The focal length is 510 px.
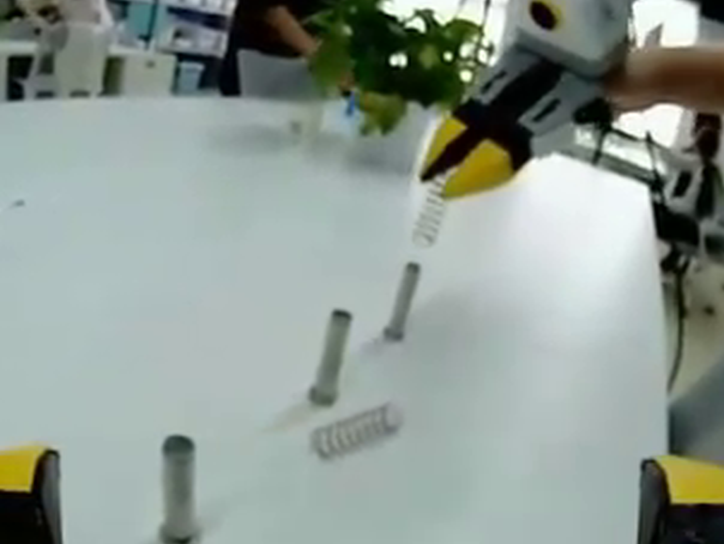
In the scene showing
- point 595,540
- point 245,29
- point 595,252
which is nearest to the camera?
point 595,540

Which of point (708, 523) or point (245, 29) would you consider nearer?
point (708, 523)

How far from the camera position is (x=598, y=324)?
461 mm

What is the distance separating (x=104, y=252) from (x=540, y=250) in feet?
1.722

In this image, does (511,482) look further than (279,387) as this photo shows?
No

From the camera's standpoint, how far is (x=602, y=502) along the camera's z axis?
0.802 ft

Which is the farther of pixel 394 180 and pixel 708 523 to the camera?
pixel 394 180

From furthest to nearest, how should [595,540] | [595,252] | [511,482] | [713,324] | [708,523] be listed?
1. [713,324]
2. [595,252]
3. [511,482]
4. [595,540]
5. [708,523]

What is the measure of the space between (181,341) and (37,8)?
155.17 inches

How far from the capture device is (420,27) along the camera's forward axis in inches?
31.48

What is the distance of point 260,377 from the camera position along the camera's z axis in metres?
0.298

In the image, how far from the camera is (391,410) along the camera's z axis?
29.5 cm

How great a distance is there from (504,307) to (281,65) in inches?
47.69

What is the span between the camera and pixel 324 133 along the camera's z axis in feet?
3.600

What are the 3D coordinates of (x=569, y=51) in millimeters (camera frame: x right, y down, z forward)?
(135, -140, 286)

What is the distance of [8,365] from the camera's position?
240 millimetres

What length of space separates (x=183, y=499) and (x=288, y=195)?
510 mm

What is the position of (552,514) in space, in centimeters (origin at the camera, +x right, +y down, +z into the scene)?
(10.0, 13.0, 23.4)

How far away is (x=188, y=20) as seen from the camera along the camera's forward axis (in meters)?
4.290

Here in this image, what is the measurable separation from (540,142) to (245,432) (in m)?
0.244

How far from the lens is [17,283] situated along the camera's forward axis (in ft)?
1.029

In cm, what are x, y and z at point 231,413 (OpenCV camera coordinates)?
(-7.1, 7.8, 26.3)

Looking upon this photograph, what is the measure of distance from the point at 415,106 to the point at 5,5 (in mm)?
4778
